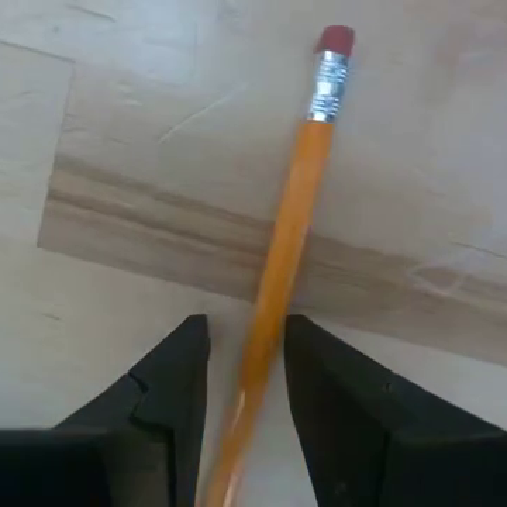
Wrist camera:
For a straight-on approach to the orange pencil near (x=335, y=42), shift the end effector 2 cm right and 6 cm up.
